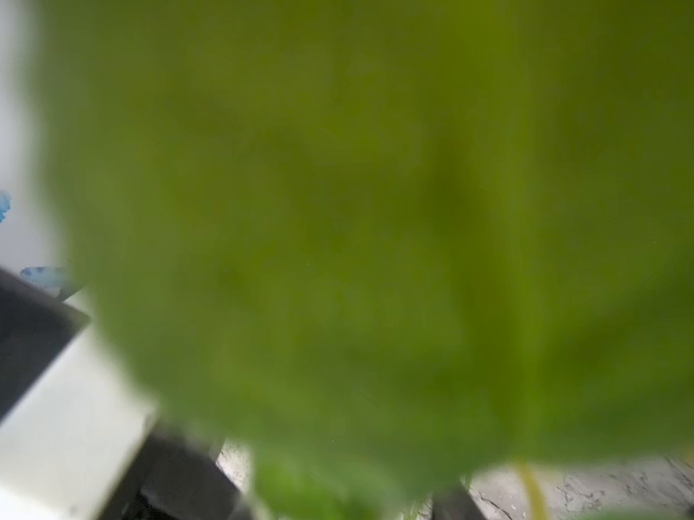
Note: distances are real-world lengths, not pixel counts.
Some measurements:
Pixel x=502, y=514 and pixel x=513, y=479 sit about 3.2 centimeters from each other.
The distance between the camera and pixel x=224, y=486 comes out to 12.2 centimeters.
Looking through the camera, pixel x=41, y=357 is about 6.7 centimeters away.
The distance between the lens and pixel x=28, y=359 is 6.6 centimeters.
